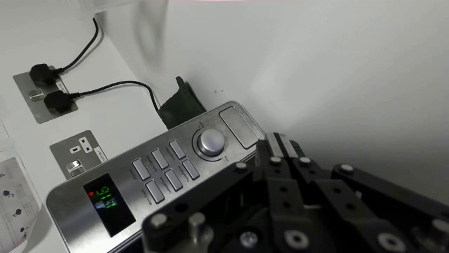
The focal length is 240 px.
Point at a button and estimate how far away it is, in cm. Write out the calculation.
Pixel: (155, 192)
Opposite edges: (149, 181), (161, 201)
Size in the image = √((161 − 149)² + (201 − 181)²) = 23 px
Actual size ≈ 2.3 cm
Distance = focal length × actual size / size in the image = 240 × 2.3 / 23 = 24.0 cm
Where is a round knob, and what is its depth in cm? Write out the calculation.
Pixel: (211, 139)
Opposite edges: (197, 142), (224, 142)
Size in the image = 224 − 197 = 27 px
Actual size ≈ 3.1 cm
Distance = focal length × actual size / size in the image = 240 × 3.1 / 27 = 27.6 cm
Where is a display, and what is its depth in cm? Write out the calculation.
Pixel: (117, 218)
Opposite edges: (95, 179), (123, 228)
Size in the image = √((123 − 95)² + (228 − 179)²) = 56 px
Actual size ≈ 5.5 cm
Distance = focal length × actual size / size in the image = 240 × 5.5 / 56 = 23.6 cm
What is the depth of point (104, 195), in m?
0.23
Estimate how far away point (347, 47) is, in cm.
21.0
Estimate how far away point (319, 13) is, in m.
0.22
